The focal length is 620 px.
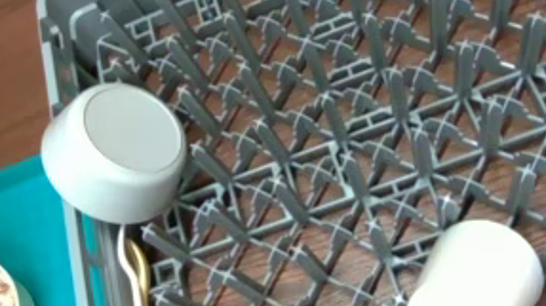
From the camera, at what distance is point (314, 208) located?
51.1 cm

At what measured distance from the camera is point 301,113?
0.538 metres

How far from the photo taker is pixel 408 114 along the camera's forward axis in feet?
1.693

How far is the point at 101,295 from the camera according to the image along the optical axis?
0.464 meters

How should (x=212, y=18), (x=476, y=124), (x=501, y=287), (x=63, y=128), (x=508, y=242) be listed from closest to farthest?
(x=501, y=287) → (x=508, y=242) → (x=63, y=128) → (x=476, y=124) → (x=212, y=18)

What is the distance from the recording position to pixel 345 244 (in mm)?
499

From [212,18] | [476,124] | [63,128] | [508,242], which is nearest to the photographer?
[508,242]

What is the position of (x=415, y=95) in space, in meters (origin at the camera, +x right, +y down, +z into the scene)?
(0.119, -0.047, 0.525)

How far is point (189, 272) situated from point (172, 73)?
194 millimetres

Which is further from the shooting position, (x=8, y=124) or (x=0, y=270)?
(x=8, y=124)

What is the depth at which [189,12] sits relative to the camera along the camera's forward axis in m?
0.627

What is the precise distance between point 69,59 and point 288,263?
272 millimetres

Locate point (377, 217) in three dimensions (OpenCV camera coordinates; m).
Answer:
(0.084, 0.053, 0.499)

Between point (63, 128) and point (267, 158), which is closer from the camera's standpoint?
point (63, 128)

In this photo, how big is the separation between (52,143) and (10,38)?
297 mm

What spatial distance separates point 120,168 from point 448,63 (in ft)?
0.948

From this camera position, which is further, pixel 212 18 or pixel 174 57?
pixel 212 18

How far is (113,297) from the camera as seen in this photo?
472 millimetres

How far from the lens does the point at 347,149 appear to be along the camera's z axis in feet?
1.716

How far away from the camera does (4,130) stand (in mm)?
654

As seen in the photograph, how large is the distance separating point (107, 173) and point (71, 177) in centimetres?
3.0

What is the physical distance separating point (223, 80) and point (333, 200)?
0.545 feet

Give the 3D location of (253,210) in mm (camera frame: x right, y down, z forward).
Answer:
(-17, 49, 525)
